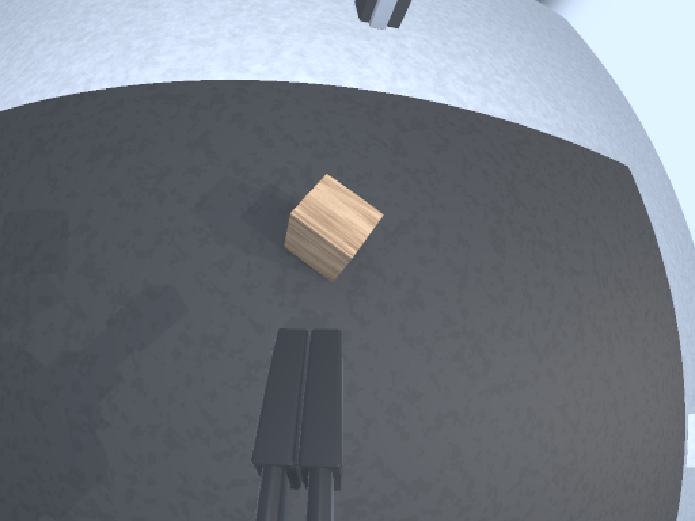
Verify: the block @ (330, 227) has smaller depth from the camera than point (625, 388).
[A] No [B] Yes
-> B
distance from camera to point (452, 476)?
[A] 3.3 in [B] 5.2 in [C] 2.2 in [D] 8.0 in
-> D
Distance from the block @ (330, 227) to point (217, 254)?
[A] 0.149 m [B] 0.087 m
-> B
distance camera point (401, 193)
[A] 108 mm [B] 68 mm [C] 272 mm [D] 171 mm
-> C
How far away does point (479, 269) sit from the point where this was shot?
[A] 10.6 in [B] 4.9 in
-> A
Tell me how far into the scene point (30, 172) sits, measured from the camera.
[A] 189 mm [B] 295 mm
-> A
